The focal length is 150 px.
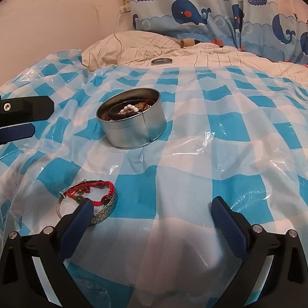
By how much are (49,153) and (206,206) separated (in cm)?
25.9

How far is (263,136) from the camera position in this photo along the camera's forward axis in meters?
0.149

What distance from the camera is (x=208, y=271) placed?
66 millimetres

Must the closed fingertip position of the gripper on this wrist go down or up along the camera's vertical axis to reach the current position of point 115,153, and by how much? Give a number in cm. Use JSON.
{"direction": "up", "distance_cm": 4.2}

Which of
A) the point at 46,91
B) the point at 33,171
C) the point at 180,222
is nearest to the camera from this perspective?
the point at 180,222

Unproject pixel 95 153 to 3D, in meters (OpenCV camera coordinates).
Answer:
(-0.084, -0.002, 0.196)

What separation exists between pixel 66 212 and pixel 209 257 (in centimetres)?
13.7

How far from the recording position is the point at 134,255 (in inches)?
3.41

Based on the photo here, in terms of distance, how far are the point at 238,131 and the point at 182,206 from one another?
0.424 ft

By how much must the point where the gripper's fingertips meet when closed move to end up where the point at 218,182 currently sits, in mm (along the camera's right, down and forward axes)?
(63, -13, 3)

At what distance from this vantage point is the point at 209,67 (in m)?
0.436

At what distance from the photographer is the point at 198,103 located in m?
0.235

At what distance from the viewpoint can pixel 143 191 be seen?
13.9cm

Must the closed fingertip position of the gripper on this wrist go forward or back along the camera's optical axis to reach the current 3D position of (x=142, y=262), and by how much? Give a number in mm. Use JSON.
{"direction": "back", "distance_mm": 47}

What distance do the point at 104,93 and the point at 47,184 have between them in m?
0.249

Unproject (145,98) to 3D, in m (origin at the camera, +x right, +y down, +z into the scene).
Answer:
(-0.015, -0.096, 0.240)

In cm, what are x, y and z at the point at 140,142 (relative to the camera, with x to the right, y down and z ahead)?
(-1.8, -1.5, 19.7)

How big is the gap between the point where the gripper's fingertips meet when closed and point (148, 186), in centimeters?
1.5

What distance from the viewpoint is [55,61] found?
387 mm

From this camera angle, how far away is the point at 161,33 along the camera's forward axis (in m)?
0.802

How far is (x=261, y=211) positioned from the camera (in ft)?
0.312

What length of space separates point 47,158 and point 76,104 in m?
0.158

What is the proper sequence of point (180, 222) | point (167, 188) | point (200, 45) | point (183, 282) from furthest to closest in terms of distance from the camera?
point (200, 45)
point (167, 188)
point (180, 222)
point (183, 282)

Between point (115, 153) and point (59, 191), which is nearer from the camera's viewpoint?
point (59, 191)

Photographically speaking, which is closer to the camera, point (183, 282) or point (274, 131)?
point (183, 282)

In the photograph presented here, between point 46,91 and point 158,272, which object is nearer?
point 158,272

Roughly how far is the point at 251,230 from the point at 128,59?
0.897 m
